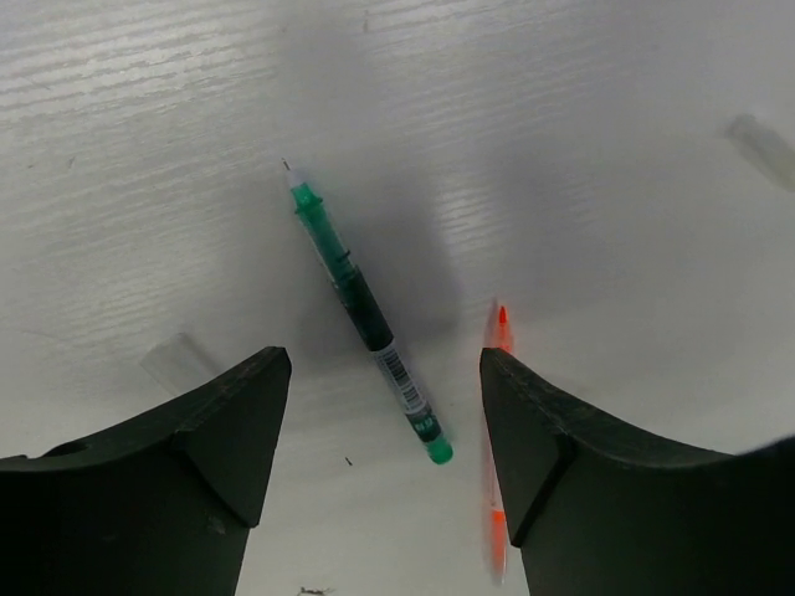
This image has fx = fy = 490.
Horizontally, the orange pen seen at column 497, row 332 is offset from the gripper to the right.
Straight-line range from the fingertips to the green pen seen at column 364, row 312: 1.6 cm.
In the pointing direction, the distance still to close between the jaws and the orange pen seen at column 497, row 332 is 1.9 cm.
